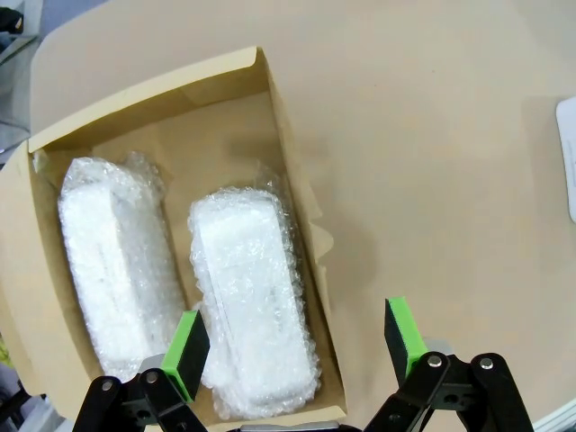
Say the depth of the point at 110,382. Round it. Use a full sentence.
Seen from the camera, the point at 110,382 lies at a depth of 9 centimeters.
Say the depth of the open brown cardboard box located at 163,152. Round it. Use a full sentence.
Seen from the camera, the open brown cardboard box located at 163,152 lies at a depth of 26 centimeters.
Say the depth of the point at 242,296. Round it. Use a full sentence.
Seen from the camera, the point at 242,296 lies at a depth of 19 centimeters.
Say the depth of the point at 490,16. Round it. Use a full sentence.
Seen from the camera, the point at 490,16 lies at a depth of 25 centimeters.
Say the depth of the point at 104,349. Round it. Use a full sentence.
Seen from the camera, the point at 104,349 lies at a depth of 19 centimeters.
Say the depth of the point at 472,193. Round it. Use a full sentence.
Seen from the camera, the point at 472,193 lies at a depth of 26 centimeters.
